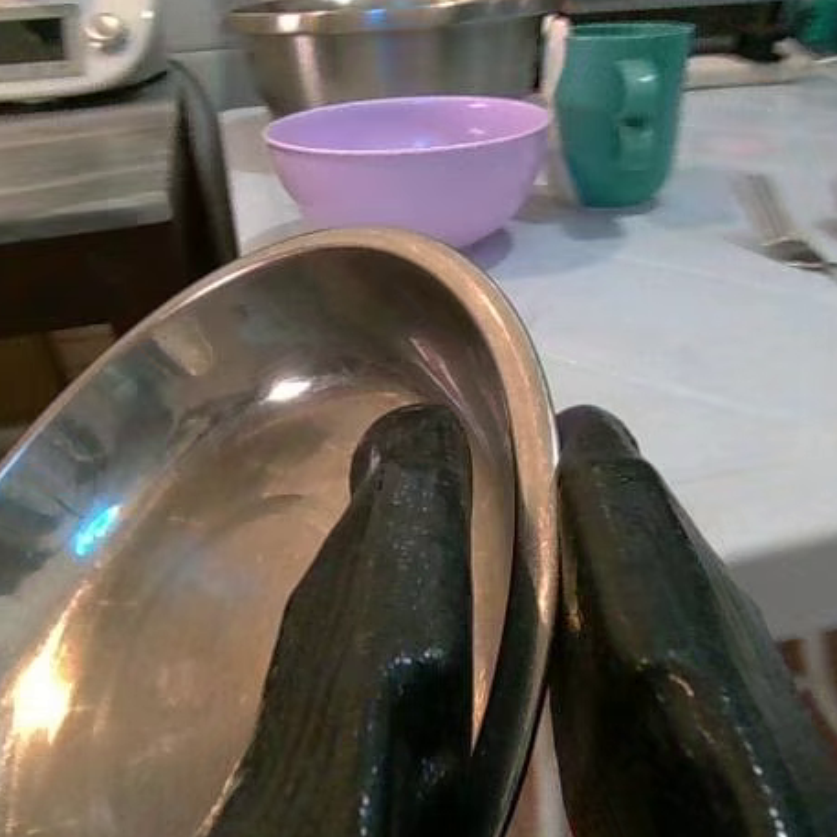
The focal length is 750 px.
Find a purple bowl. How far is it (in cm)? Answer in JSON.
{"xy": [363, 165], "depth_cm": 32.1}
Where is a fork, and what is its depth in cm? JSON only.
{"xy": [782, 240], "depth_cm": 37.1}
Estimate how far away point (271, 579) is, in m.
0.156
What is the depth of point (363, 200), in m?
0.334
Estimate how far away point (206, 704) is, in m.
0.146
